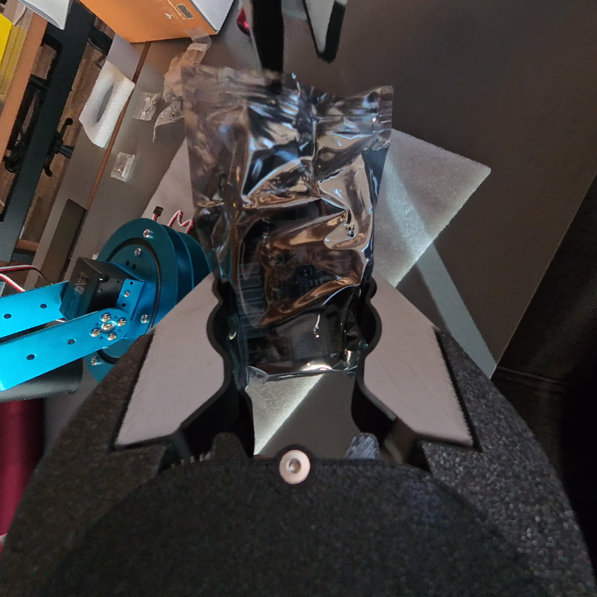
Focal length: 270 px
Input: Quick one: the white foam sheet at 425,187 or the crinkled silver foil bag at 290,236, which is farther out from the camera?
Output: The white foam sheet
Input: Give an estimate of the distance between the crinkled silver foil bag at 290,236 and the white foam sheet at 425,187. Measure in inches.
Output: 4.7 inches
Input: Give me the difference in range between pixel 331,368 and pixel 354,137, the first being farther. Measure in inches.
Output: 0.9 inches
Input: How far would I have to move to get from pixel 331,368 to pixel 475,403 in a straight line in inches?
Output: 2.6 inches
